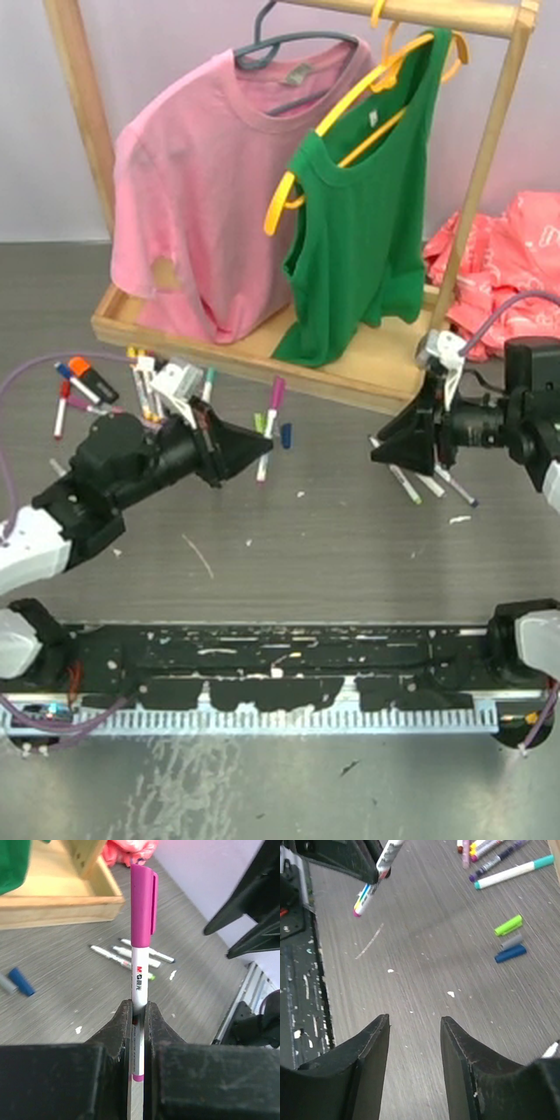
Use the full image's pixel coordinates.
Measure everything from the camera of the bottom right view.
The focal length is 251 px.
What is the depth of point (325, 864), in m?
0.216
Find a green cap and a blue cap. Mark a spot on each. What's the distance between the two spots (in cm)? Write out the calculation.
Green cap: at (508, 924), depth: about 35.7 cm
Blue cap: at (510, 954), depth: about 34.1 cm
Offset in the image plane: about 4.4 cm
Depth offset = 35.7 - 34.1 = 1.6 cm
Straight-line distance = sqrt(offset in the image plane^2 + depth offset^2) = sqrt(4.4^2 + 1.6^2) = 4.7 cm
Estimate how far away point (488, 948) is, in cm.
36.4
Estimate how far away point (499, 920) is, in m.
0.375
